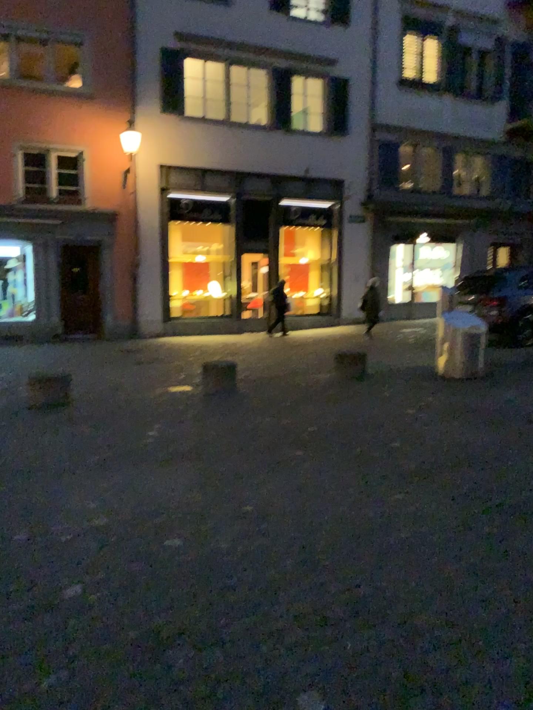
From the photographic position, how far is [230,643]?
7.14ft

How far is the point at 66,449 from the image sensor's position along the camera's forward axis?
498 centimetres

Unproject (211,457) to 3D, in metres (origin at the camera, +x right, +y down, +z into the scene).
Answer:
(-0.44, 0.89, 4.73)

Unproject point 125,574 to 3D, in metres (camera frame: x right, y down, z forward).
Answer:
(-0.66, 1.07, 2.76)

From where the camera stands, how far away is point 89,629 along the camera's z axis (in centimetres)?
230

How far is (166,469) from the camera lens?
14.6 feet

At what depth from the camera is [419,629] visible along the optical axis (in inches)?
88.5

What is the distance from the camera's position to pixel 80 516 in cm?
353

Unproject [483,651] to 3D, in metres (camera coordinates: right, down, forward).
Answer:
(0.78, 1.09, 2.11)

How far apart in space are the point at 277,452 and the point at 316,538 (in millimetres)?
1748

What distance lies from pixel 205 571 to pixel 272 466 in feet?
5.73

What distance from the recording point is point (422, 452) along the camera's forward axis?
4.76m

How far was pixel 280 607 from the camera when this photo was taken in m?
2.42

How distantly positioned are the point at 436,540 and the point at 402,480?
1.04 m

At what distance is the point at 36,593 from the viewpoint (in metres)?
2.60

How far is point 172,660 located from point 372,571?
105 centimetres

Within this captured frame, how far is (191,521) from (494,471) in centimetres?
219
